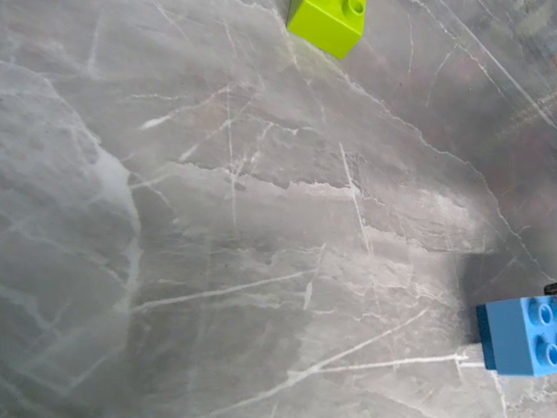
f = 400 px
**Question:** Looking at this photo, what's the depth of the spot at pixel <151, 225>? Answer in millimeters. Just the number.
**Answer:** 150

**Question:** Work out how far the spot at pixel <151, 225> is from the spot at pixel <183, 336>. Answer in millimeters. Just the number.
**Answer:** 38

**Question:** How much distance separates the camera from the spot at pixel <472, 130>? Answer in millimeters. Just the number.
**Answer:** 240

